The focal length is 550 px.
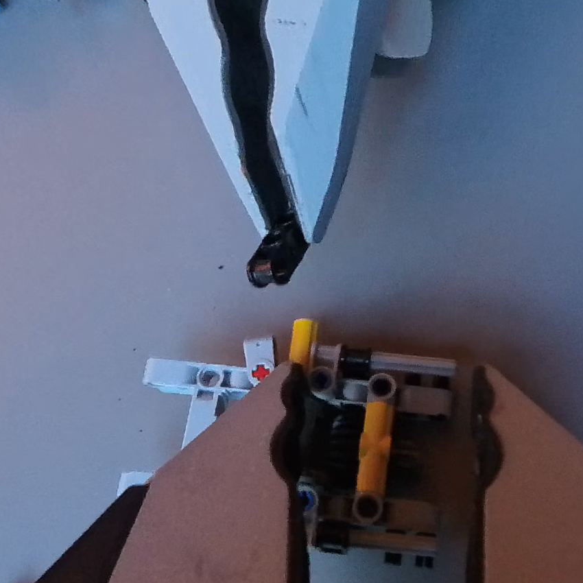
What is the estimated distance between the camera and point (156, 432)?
0.179m

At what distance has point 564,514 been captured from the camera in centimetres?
7.5

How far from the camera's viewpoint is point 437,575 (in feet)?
0.445

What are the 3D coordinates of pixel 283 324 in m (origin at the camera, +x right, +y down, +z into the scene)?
(-0.001, 0.013, 0.185)

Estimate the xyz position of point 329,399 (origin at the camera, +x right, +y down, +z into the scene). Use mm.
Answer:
(11, 30, 149)

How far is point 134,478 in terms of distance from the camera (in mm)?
172

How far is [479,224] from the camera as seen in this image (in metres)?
0.182

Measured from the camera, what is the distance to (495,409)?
105mm

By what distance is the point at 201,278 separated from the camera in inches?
7.91

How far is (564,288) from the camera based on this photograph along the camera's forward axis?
0.539 ft

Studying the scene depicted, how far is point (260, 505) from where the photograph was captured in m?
0.085
